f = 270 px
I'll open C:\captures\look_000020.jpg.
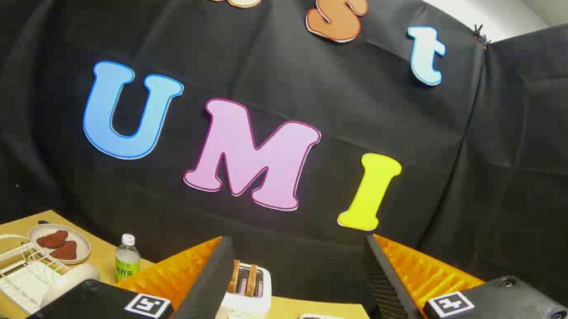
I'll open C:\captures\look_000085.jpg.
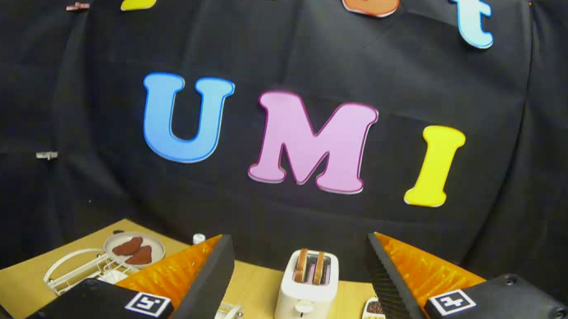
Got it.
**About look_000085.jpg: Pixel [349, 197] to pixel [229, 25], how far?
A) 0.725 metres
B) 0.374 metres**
A)

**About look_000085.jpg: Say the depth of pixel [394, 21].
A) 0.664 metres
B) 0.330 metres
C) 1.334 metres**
A)

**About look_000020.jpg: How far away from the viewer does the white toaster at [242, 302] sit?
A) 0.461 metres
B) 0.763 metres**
A)

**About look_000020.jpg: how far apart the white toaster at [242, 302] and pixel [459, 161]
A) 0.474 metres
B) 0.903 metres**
B)

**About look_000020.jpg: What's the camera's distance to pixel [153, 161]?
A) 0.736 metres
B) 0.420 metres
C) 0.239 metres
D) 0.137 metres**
A)

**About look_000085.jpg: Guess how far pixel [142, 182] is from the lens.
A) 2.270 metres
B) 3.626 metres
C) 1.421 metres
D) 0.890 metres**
D)

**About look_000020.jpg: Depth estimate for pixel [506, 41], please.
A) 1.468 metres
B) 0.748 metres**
B)

